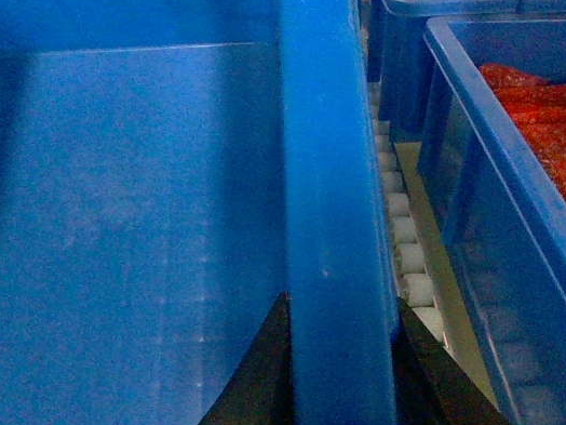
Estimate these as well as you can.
**Estimate the camera's range to the blue crate located at x=512, y=208. Roughly is fine. Spell it out.**
two hundred thirty-four millimetres

**Estimate the camera's range to the point at x=186, y=368. Roughly is fine. Spell it out.**
two hundred fifteen millimetres

**Estimate the camera's range to the point at x=475, y=178. Roughly is fine. Spell it out.**
two hundred eighty-five millimetres

**Estimate the camera's range to the point at x=419, y=384. Roughly is fine. Spell it out.**
seventy-seven millimetres

**Estimate the camera's range to the point at x=499, y=201. Roughly is fine. Spell it out.**
two hundred fifty-one millimetres

**Estimate the camera's range to the point at x=291, y=303. Roughly is fine. Spell it out.**
seventy-six millimetres

**Distance from camera to the point at x=363, y=161: does it exceed 200 millimetres?**
no

**How far off is the point at x=263, y=100 from whoever took this picture? Roughly is fine. Spell it out.**
two hundred seventy-five millimetres

